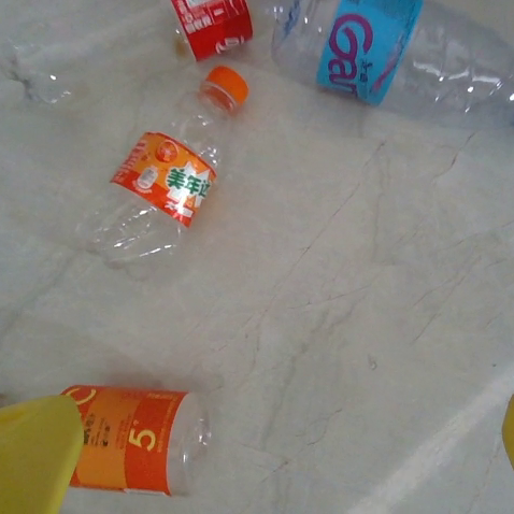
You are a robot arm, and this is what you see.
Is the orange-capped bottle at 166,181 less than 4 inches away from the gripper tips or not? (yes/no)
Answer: no
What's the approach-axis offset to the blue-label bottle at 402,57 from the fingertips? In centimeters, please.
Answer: 21.4 centimeters
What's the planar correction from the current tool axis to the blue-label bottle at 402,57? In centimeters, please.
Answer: right: 6.9 centimeters and up: 7.0 centimeters
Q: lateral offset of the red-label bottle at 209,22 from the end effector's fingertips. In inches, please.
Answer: left: 2.1 inches
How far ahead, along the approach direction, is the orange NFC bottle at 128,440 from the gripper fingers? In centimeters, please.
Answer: 9.4 centimeters
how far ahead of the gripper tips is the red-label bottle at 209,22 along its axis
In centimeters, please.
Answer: 24.8 centimeters
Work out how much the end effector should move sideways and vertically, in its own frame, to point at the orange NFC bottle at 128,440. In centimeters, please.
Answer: left: 8.8 centimeters and down: 11.7 centimeters
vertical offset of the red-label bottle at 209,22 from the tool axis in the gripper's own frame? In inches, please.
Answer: up: 3.6 inches
